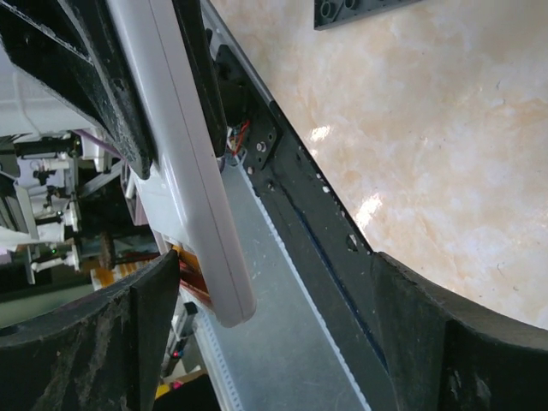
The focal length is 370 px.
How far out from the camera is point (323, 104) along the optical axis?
15.34 inches

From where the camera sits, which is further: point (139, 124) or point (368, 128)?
point (368, 128)

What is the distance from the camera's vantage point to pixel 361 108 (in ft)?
1.134

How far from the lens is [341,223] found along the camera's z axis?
38.8 centimetres

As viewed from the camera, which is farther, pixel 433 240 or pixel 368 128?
pixel 368 128

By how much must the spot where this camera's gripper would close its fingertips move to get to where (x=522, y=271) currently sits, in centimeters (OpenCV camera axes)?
(16.8, 2.3, 9.4)

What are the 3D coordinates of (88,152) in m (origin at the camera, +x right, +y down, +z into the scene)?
(-0.656, -0.186, 1.326)

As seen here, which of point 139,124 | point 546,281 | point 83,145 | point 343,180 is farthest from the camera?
point 83,145

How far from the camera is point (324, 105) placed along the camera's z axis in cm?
38.8

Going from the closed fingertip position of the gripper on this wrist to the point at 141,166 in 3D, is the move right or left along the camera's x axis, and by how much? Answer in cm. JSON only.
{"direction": "left", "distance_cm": 3.9}

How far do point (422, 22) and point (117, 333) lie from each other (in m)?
0.298

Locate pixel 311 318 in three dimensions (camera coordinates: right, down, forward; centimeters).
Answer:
(4.6, 13.9, 45.2)

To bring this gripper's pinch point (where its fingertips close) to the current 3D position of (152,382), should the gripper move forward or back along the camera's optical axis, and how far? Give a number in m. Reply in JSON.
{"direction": "back", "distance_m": 0.031}

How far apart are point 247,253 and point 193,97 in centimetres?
47.1

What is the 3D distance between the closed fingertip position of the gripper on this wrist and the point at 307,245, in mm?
291

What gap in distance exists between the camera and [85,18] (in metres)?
0.098

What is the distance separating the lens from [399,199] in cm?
32.3

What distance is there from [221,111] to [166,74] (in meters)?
0.021

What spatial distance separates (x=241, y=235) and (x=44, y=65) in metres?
0.461

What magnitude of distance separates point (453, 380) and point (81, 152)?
57.81 inches

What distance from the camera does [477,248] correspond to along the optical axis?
0.879ft

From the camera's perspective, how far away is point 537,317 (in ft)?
0.783

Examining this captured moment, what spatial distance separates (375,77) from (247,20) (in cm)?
24.7

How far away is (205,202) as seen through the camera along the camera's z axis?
113mm

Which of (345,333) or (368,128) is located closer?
(368,128)

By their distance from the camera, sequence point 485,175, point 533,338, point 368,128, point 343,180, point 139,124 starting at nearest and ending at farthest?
point 533,338 → point 139,124 → point 485,175 → point 368,128 → point 343,180

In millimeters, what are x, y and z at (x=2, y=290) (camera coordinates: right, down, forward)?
(-2831, 889, 3894)
